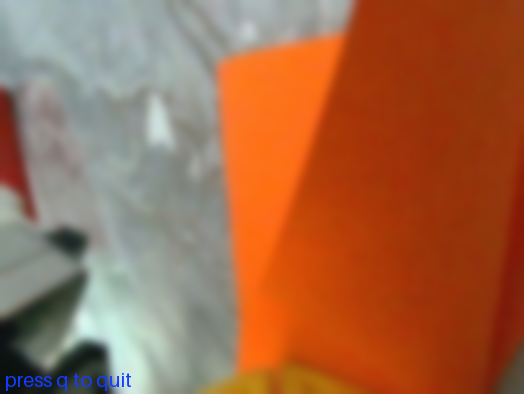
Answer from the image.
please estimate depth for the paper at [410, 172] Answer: 6.0cm
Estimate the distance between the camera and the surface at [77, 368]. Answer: 16.1cm
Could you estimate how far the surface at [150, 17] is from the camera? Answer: 13.6cm
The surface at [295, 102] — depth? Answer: 8.2cm
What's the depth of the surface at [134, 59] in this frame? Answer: 15.2cm
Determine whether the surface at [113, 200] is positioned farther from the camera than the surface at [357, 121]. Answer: yes
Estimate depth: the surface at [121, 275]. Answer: 20.4cm
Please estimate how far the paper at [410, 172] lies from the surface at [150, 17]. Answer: 10.5cm
